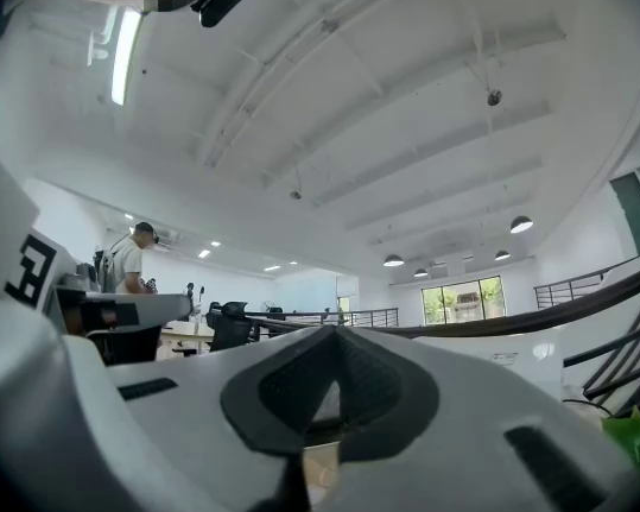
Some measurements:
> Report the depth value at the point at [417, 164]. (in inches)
120.0 in
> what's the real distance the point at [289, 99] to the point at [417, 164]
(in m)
2.689 m
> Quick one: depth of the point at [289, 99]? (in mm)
1966 mm
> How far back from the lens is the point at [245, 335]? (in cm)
155.7 cm
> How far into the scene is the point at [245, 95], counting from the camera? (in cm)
165.8 cm
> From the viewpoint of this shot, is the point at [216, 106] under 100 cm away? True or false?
False
